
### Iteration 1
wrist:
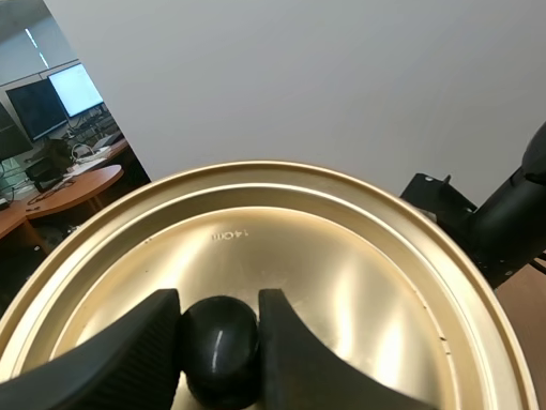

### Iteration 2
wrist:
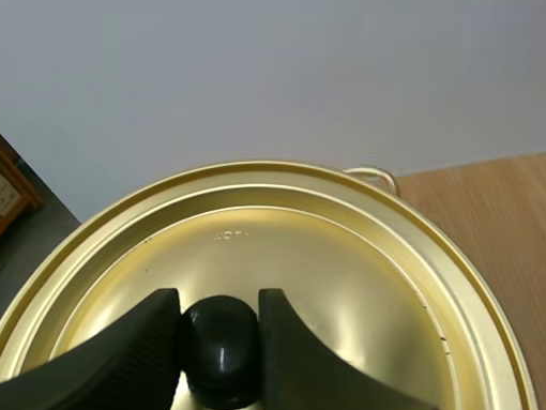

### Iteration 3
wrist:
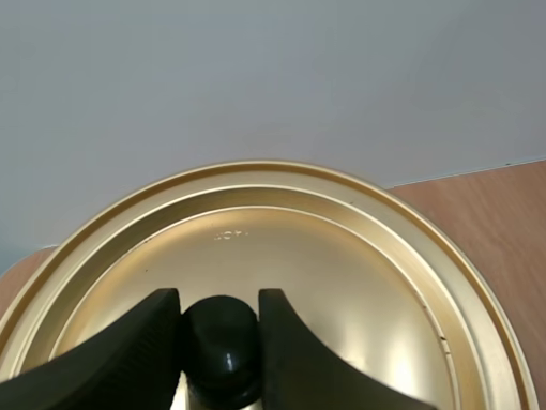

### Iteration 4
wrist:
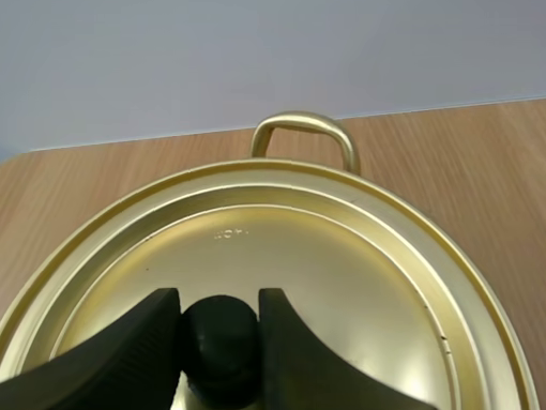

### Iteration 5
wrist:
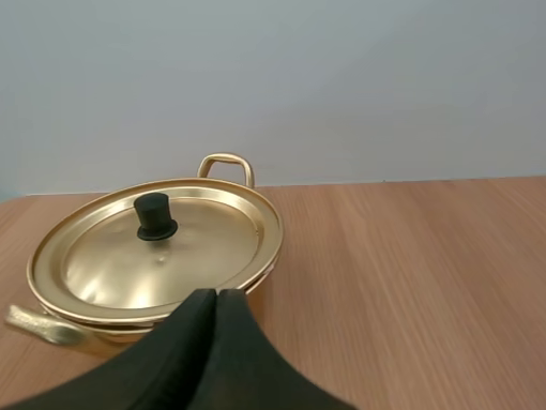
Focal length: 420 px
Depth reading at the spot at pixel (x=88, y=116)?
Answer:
It's roughly 45.8 centimeters from the lens.
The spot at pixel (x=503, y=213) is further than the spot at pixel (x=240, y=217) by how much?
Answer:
The gap is 11.8 centimeters.
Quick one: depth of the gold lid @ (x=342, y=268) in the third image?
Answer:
16.0 centimeters.
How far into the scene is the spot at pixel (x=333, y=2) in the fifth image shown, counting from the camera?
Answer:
Its depth is about 40.3 centimeters.
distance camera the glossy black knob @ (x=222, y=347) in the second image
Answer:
Depth: 10.6 centimeters.
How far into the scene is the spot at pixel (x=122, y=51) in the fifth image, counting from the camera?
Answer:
Estimated at 42.2 centimeters.
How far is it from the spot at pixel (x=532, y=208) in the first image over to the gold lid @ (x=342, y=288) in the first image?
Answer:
22.3 centimeters or so.
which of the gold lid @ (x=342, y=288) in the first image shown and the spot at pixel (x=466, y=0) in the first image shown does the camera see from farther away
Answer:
The spot at pixel (x=466, y=0) in the first image shown, by depth.
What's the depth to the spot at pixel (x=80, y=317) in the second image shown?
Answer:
Close to 16.0 centimeters.
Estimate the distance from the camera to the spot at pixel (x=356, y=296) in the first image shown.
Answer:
Roughly 15.2 centimeters from the viewpoint.
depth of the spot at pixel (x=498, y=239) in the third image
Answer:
Close to 30.2 centimeters.
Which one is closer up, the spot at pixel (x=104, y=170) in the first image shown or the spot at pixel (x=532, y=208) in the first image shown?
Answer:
The spot at pixel (x=532, y=208) in the first image shown, by the look of it.
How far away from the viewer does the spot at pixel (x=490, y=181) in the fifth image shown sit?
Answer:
It's roughly 48.2 centimeters from the lens.
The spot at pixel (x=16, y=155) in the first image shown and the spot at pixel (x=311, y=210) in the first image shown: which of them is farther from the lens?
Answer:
the spot at pixel (x=16, y=155) in the first image shown
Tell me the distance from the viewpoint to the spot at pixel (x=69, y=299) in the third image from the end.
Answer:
The depth is 15.9 centimeters.
